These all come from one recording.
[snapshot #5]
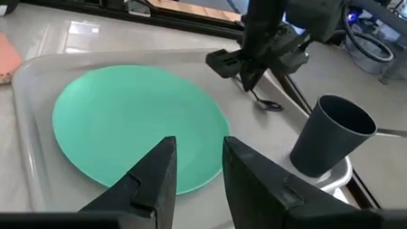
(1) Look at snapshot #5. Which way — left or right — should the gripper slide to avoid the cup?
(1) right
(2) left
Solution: (2) left
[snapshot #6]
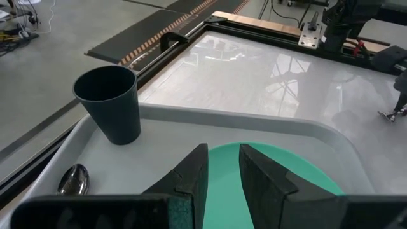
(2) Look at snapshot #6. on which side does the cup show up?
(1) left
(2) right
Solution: (1) left
